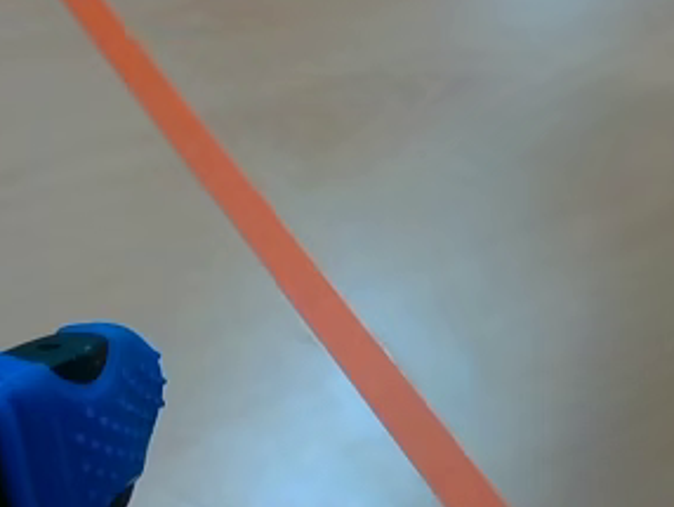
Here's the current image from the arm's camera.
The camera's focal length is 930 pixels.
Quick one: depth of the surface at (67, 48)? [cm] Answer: roughly 47.5 centimetres
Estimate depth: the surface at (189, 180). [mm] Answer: roughly 417 millimetres
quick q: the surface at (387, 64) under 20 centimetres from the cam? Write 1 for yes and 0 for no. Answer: 0
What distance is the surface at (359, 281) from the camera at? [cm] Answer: roughly 38.4 centimetres
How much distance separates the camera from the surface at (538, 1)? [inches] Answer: roughly 21.3 inches
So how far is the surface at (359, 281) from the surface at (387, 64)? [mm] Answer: roughly 151 millimetres
